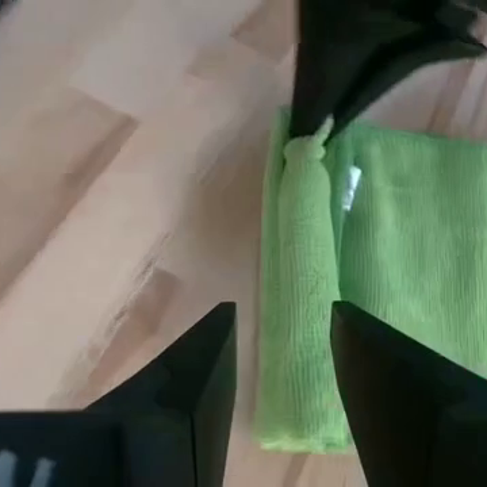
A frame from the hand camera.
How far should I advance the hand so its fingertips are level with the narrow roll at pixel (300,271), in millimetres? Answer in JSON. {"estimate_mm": 72}
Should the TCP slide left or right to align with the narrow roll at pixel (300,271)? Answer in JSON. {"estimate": "right"}
